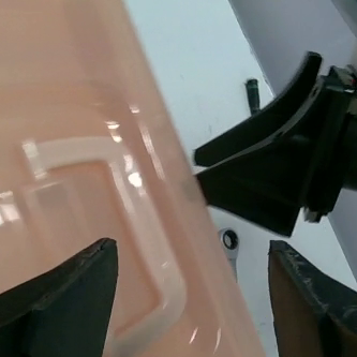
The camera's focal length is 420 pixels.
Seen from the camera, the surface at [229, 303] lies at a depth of 20.1 in.
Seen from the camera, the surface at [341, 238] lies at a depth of 29.6 in.
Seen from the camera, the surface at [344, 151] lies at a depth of 9.7 in.
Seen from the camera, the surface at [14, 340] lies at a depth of 2.9 in.
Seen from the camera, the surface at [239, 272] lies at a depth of 21.3 in.
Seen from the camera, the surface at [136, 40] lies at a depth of 21.7 in.
